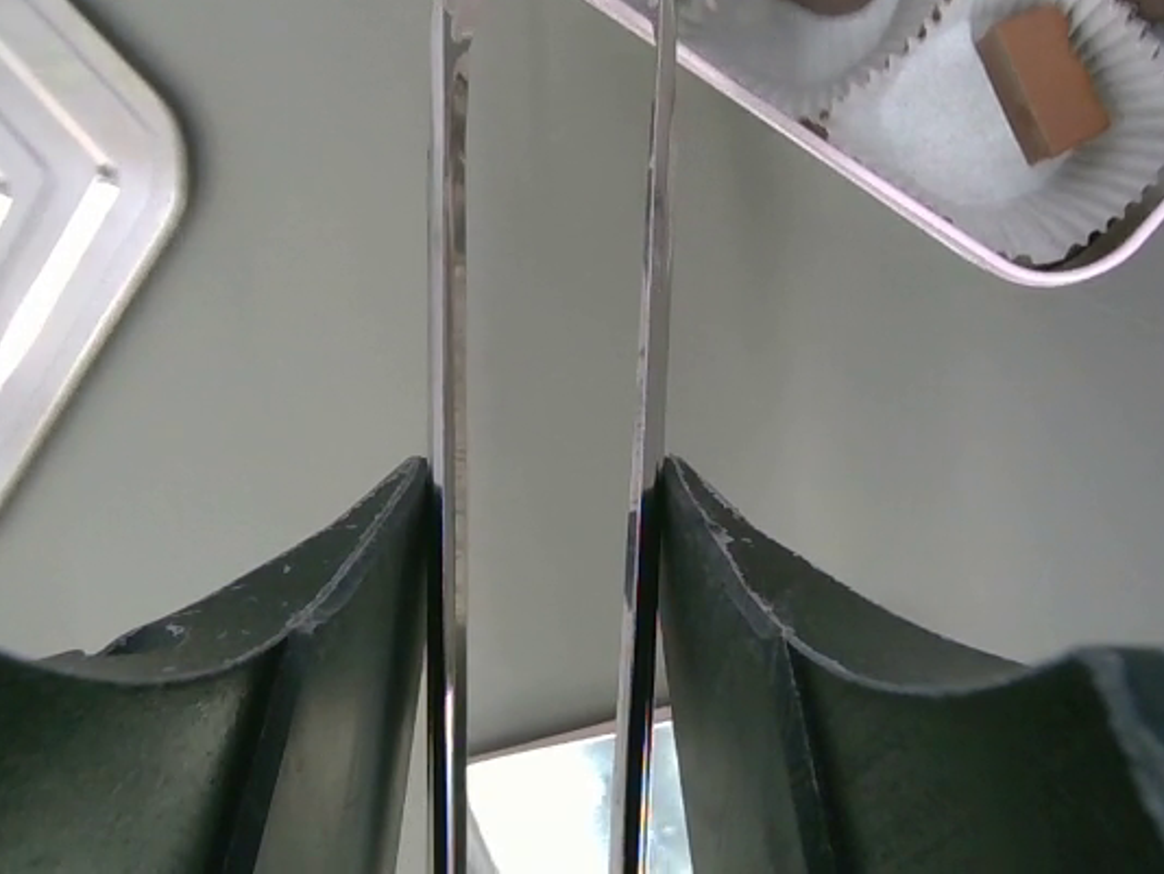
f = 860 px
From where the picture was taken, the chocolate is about 8.0 inches away.
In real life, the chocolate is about 1.4 inches long.
